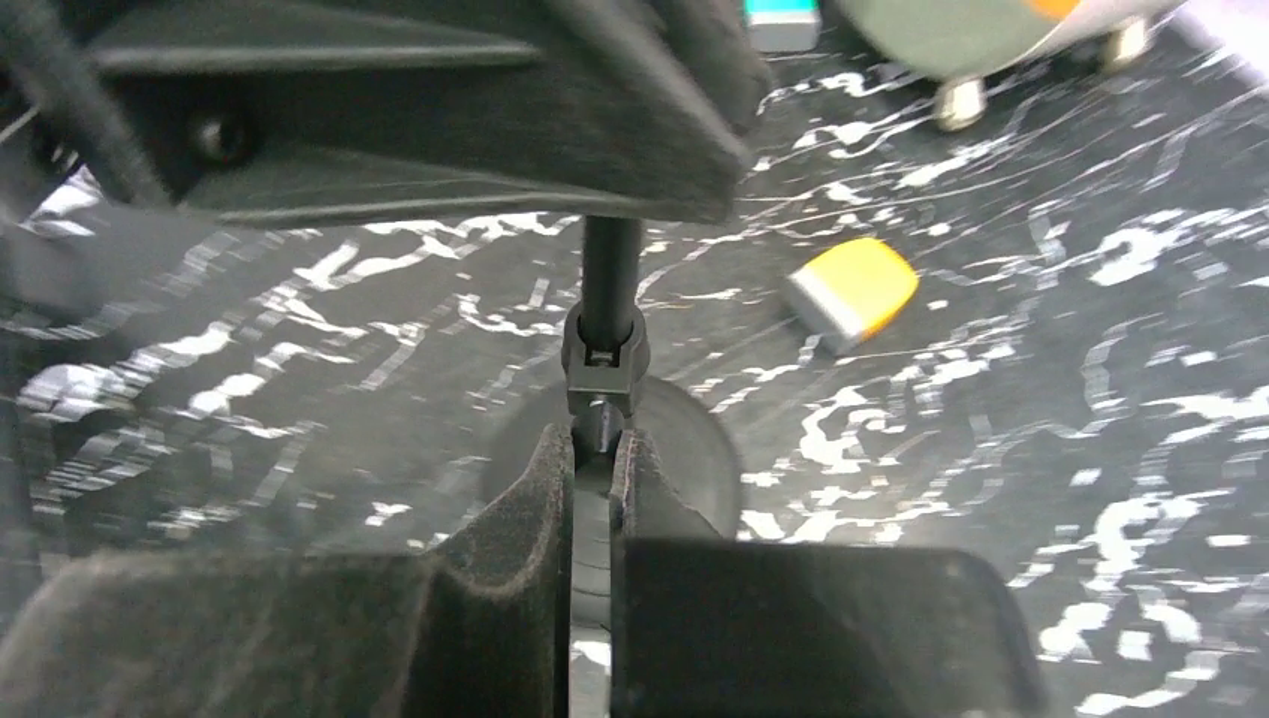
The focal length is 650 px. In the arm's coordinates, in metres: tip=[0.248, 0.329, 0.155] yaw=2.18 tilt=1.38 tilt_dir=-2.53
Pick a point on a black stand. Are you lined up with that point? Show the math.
Black stand: at (605, 400)
Where the gripper would land, going straight down: (625, 568)
Error right in the picture: about 0.002 m
Error up in the picture: about 0.007 m
Picture right, in the arm's axes = (cos(yaw), sin(yaw)) = (cos(2.18), sin(2.18)) = (-0.572, 0.820)
Picture up, in the arm's axes = (-sin(yaw), cos(yaw)) = (-0.820, -0.572)
Move = error right * picture right + error up * picture up = 0.002 * (-0.572, 0.820) + 0.007 * (-0.820, -0.572) = (-0.007, -0.002) m
Goal = tip + move = (0.248, 0.329) + (-0.007, -0.002) = (0.241, 0.327) m
Length of the move = sqrt((-0.007)^2 + (-0.002)^2) = 0.007 m
Lined up (within 0.02 m)? 0.007 < 0.02, so yes
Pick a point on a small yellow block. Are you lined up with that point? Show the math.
Small yellow block: at (852, 287)
Where the gripper would land, going straight down: (625, 568)
Error right in the picture: about 0.109 m
Error up in the picture: about 0.121 m
Picture right, in the arm's axes = (cos(yaw), sin(yaw)) = (cos(2.18), sin(2.18)) = (-0.572, 0.820)
Picture up, in the arm's axes = (-sin(yaw), cos(yaw)) = (-0.820, -0.572)
Move = error right * picture right + error up * picture up = 0.109 * (-0.572, 0.820) + 0.121 * (-0.820, -0.572) = (-0.162, 0.020) m
Goal = tip + move = (0.248, 0.329) + (-0.162, 0.020) = (0.086, 0.349) m
Length of the move = sqrt((-0.162)^2 + 0.020^2) = 0.163 m
Lined up (within 0.02 m)? 0.163 >= 0.02, so no
